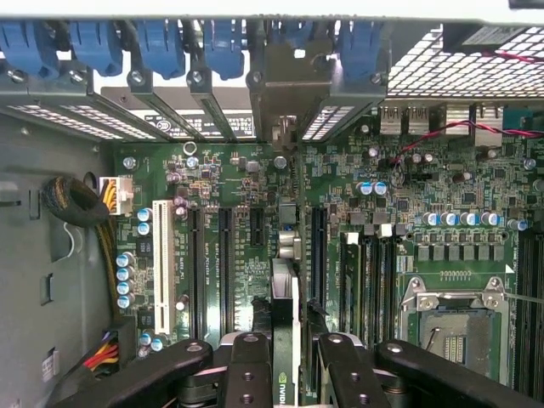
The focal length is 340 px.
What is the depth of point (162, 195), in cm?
22.3
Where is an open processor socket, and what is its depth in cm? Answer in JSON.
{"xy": [450, 328], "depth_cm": 22.8}
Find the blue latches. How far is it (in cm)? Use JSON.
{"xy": [225, 42], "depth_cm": 9.9}
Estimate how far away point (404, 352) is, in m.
0.095
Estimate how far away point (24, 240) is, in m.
0.150
